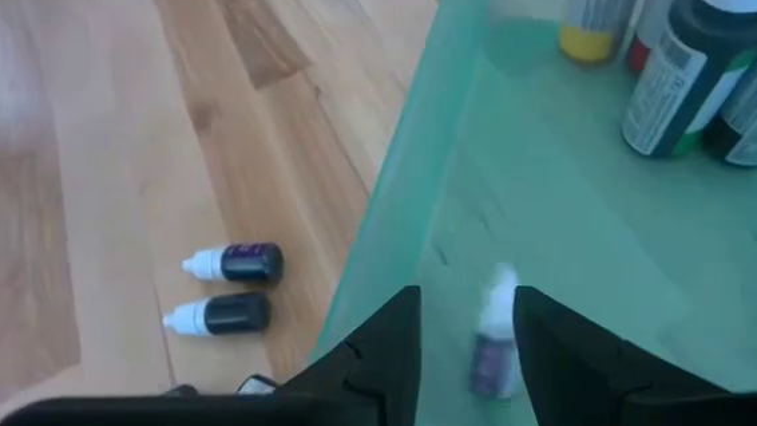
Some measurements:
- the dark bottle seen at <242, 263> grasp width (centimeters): 1.7
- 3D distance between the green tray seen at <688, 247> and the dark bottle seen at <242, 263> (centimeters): 20.3
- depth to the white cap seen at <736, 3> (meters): 0.136
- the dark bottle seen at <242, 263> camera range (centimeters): 20.2
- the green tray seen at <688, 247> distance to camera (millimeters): 193
